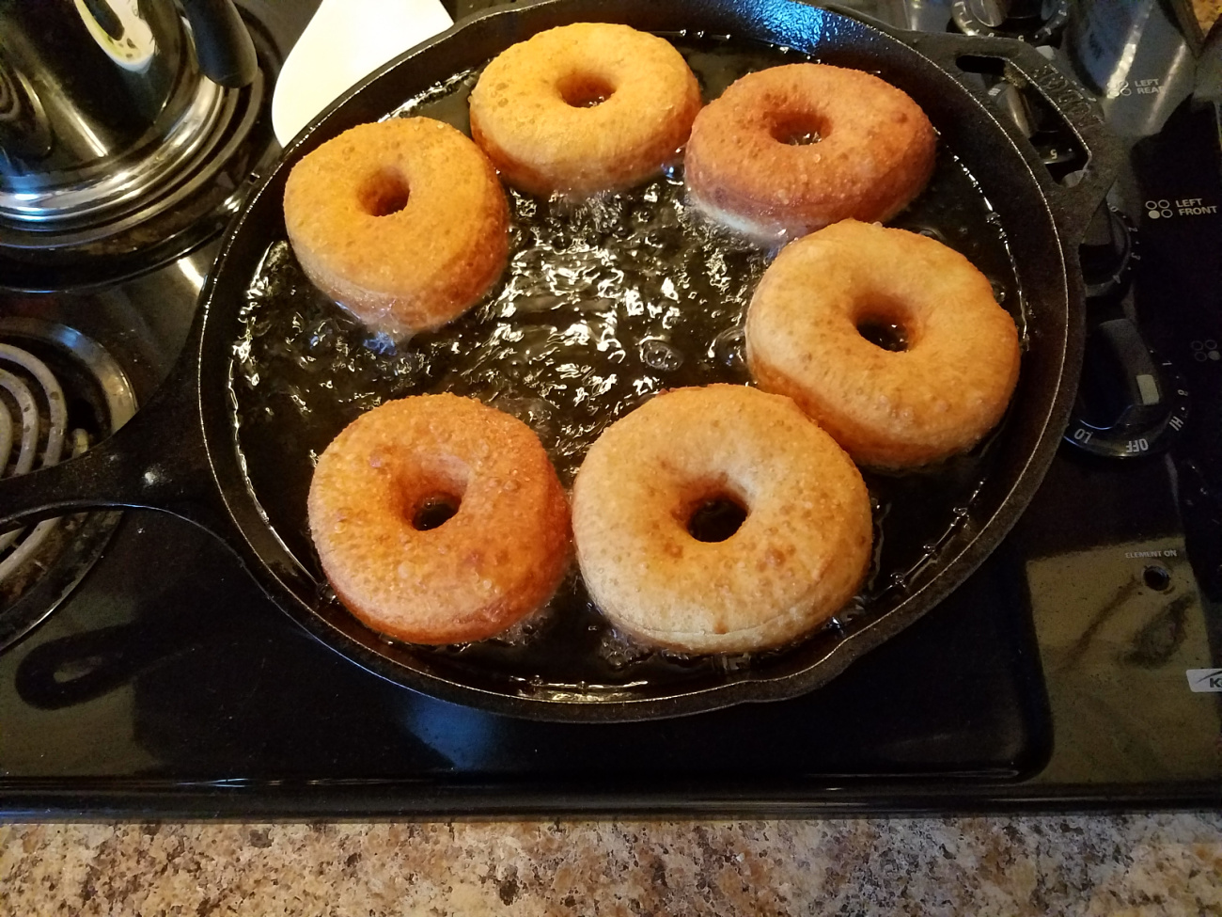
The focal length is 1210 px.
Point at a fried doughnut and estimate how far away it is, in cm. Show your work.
Pixel: (742, 566)
Endpoints: (573, 508), (871, 534)
Size in pixels = √((871 - 573)² + (534 - 508)²) = 299 px
True size ≈ 9.3 cm
Depth = focal length × true size / size in pixels = 1210 × 9.3 / 299 = 37.6 cm
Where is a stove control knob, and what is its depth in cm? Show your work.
Pixel: (1125, 395)
Endpoints: (1119, 318), (1132, 457)
Size in pixels = √((1132 - 1119)² + (457 - 318)²) = 140 px
True size ≈ 4.7 cm
Depth = focal length × true size / size in pixels = 1210 × 4.7 / 140 = 40.6 cm
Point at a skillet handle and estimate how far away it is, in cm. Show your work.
Pixel: (1066, 106)
Endpoints: (951, 33), (1104, 195)
Size in pixels = √((1104 - 951)² + (195 - 33)²) = 223 px
True size ≈ 7.6 cm
Depth = focal length × true size / size in pixels = 1210 × 7.6 / 223 = 41.2 cm
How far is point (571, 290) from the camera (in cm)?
44.5
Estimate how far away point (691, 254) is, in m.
0.449
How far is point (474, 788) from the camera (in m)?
0.372
